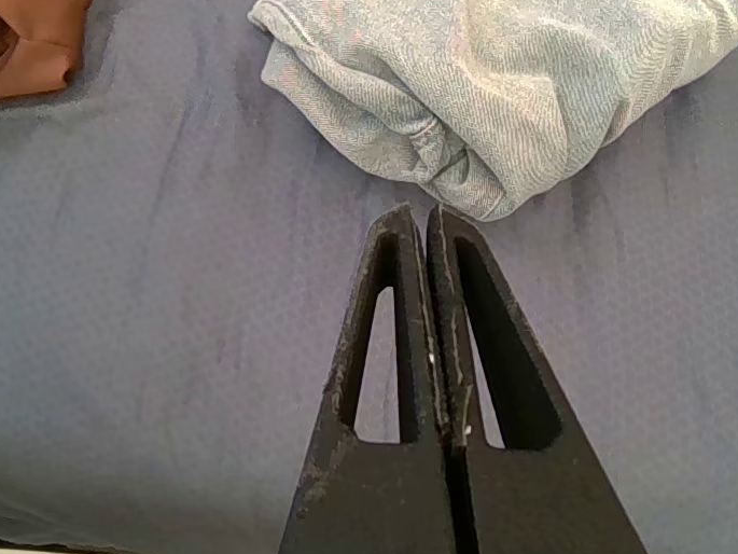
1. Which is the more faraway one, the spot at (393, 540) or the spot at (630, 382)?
the spot at (630, 382)
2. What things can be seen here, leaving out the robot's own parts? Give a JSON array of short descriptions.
["crumpled light grey-blue cloth", "brown object in the corner", "blue-grey fabric surface"]
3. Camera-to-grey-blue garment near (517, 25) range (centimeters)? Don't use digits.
thirty-three centimetres
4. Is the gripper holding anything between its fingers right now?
No, it's holding nothing
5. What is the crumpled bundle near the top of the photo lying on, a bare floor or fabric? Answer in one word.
Fabric
